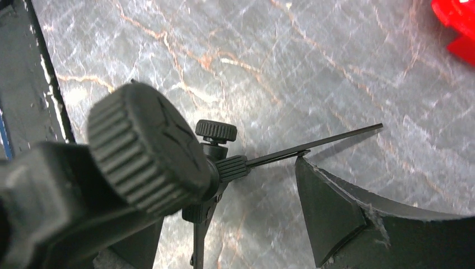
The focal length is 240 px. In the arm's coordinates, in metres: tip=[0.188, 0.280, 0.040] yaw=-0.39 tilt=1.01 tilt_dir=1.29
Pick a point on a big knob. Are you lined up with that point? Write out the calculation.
Big knob: pixel (148, 148)
Spot straight below the gripper: (233, 162)
Gap right in the picture ≈ 0.001 m
Gap up in the picture ≈ 0.002 m
Picture right, in the arm's axes = (cos(yaw), sin(yaw)) = (cos(-0.39), sin(-0.39)) = (0.925, -0.380)
Picture up, in the arm's axes = (-sin(yaw), cos(yaw)) = (0.380, 0.925)
Move = gap right × picture right + gap up × picture up = 0.001 × (0.925, -0.380) + 0.002 × (0.380, 0.925) = (0.002, 0.001) m
Target = tip + move = (0.188, 0.280) + (0.002, 0.001) = (0.190, 0.281) m
Distance to move = √(0.002² + 0.001²) = 0.002 m
Lined up (within 0.02 m)? 0.002 < 0.02, so yes
